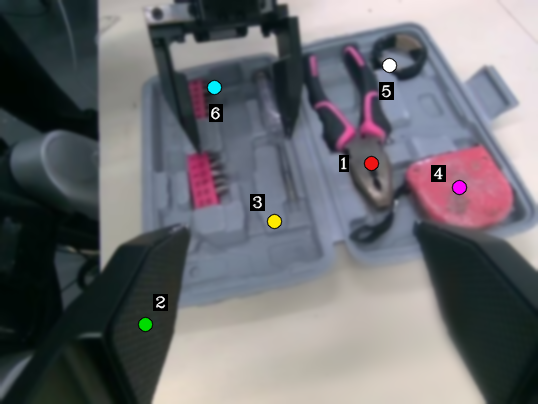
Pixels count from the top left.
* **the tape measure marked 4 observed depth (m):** 0.211
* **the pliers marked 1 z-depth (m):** 0.228
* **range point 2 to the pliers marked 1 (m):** 0.193
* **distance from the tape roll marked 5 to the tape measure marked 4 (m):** 0.124
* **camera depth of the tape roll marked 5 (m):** 0.274
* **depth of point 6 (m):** 0.286
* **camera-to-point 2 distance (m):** 0.067
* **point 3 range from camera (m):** 0.217
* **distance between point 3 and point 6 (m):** 0.141
